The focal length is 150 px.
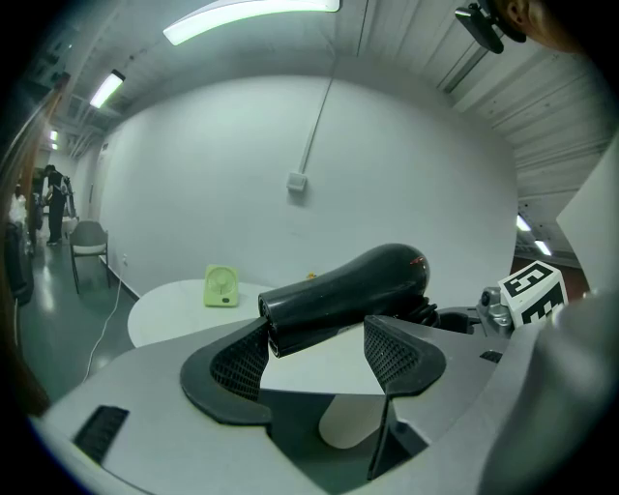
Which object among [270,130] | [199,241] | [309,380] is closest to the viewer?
[309,380]

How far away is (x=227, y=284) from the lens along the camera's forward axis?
0.515 m

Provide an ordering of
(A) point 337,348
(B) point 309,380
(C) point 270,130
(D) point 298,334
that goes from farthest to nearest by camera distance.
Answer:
(C) point 270,130 → (A) point 337,348 → (B) point 309,380 → (D) point 298,334

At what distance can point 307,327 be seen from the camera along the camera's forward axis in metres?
0.085

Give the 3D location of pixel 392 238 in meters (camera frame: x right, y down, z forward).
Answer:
(0.411, -0.047, 0.713)

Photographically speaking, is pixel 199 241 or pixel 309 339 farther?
pixel 199 241

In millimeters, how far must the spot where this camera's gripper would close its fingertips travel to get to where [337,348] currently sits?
421

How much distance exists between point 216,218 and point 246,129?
0.572 meters

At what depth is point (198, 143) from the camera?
28.52 inches

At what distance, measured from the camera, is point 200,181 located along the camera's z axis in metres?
0.748

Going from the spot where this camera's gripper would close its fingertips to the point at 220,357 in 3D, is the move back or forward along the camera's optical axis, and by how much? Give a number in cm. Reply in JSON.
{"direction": "back", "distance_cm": 6.7}

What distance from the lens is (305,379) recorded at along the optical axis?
29.0 cm

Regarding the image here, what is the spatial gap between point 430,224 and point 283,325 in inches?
36.44

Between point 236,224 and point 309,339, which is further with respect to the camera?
point 236,224

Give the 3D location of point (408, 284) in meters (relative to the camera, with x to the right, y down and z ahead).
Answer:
(0.081, 0.032, 0.111)

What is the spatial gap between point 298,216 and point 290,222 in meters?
0.053

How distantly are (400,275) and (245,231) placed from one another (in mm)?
790

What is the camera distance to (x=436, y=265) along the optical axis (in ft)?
2.320

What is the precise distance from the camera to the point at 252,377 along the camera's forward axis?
0.201 ft

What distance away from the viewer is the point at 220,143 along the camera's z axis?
2.353 feet

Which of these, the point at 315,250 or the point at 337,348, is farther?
the point at 315,250

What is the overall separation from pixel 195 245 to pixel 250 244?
1.289ft

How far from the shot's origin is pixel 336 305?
3.71 inches

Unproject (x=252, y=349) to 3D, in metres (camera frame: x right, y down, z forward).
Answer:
(-0.032, 0.054, 0.065)

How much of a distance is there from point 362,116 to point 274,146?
0.535 m

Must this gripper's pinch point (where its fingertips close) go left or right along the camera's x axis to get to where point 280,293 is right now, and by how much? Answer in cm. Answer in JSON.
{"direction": "left", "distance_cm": 3.0}

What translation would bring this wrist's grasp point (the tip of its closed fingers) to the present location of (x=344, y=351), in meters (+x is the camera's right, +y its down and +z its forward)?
(0.093, 0.284, 0.301)
